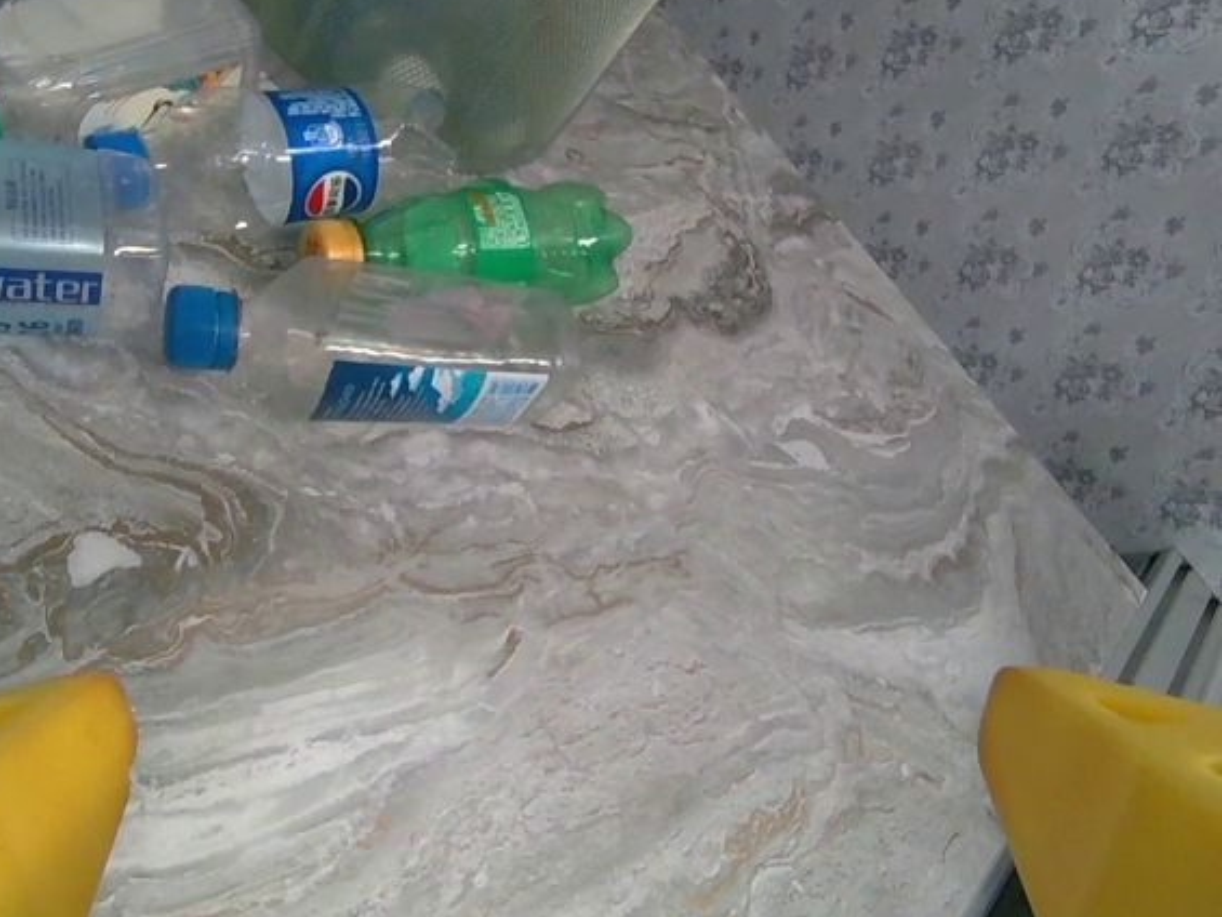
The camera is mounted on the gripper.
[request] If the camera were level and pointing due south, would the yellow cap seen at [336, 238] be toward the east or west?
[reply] east
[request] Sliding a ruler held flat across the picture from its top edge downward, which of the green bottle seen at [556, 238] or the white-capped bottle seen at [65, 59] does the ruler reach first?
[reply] the white-capped bottle
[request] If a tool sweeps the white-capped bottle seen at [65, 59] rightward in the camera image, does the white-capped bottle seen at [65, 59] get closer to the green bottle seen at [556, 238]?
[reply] yes
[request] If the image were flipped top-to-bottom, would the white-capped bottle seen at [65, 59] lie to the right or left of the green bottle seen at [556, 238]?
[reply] left
